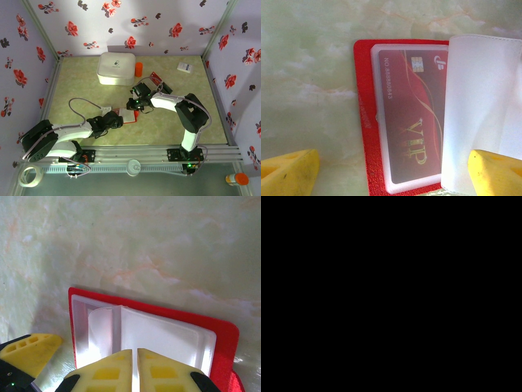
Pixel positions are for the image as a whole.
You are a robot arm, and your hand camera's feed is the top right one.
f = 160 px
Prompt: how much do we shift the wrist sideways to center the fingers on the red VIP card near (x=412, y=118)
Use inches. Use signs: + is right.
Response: 0.5

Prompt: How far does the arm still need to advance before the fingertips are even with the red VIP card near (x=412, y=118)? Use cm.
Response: 2.0

